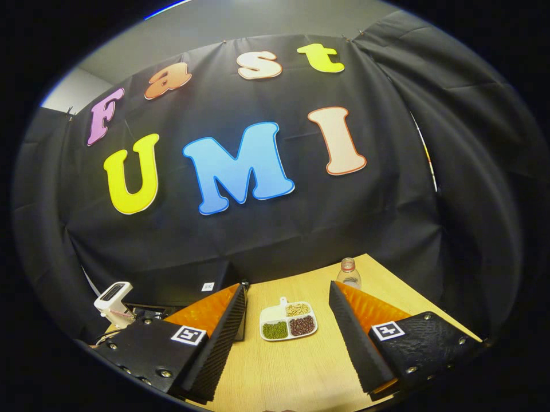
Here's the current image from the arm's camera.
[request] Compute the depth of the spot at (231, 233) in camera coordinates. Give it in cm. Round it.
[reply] 62 cm.
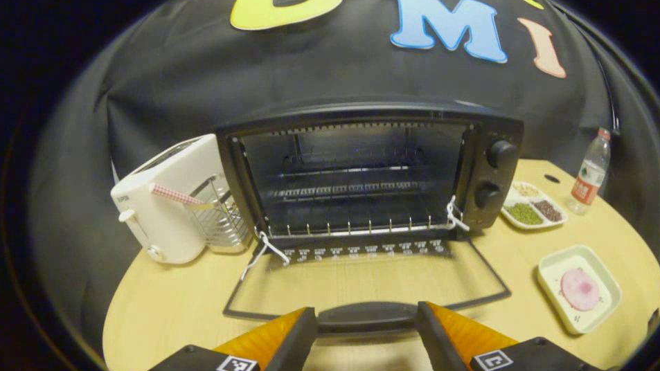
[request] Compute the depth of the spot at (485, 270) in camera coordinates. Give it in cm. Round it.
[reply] 20 cm.
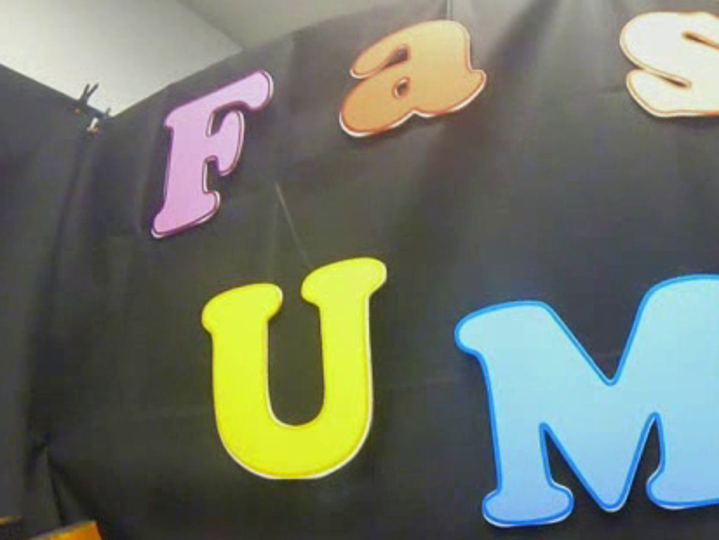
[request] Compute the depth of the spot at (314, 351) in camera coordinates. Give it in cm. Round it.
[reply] 76 cm.
